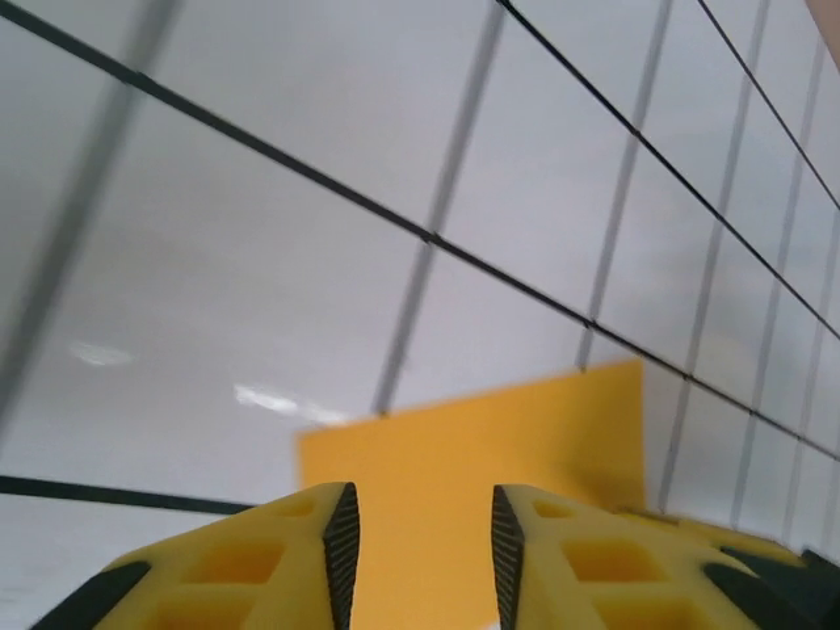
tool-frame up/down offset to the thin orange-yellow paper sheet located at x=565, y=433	Down 78 millimeters
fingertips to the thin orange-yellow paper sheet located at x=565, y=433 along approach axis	118 millimeters
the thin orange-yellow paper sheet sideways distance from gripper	Right 64 millimeters
